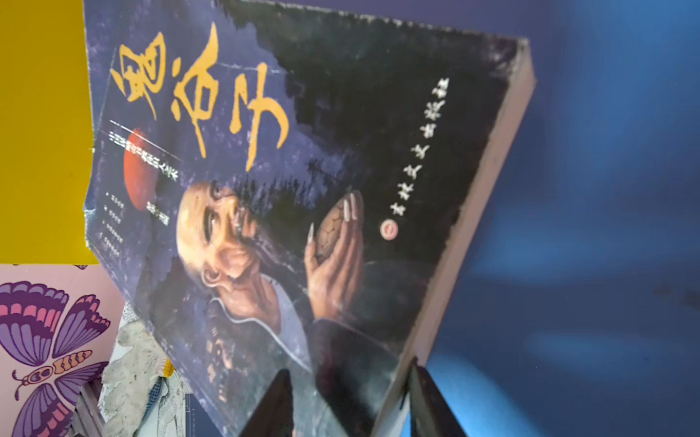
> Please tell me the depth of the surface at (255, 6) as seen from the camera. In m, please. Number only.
0.113
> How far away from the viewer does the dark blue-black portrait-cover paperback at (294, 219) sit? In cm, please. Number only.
10.6
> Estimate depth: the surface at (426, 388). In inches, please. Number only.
3.3
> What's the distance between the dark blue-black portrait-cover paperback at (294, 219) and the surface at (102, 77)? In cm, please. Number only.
16.3
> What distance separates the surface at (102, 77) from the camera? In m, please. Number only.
0.182
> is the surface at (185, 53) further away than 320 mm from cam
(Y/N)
N
